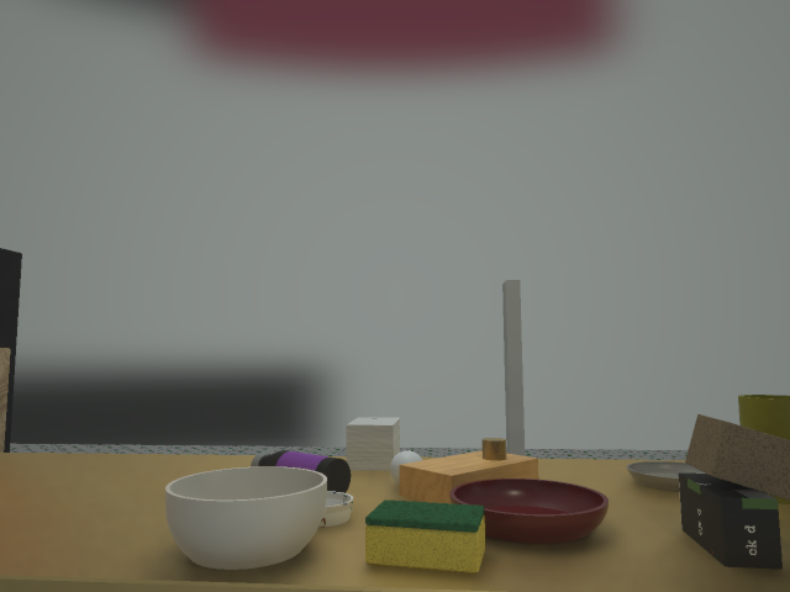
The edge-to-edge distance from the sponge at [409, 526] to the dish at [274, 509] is 1.6 inches.
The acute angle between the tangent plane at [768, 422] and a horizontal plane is 90°.
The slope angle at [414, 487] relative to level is 90°.
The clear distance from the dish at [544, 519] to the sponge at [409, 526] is 0.6 inches.
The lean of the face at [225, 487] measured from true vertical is 6°.
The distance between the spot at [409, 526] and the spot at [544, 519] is 4.8 inches.
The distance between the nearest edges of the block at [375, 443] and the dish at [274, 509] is 10.7 inches.
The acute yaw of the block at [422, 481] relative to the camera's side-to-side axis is 41°.
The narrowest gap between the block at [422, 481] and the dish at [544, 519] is 0.4 inches.
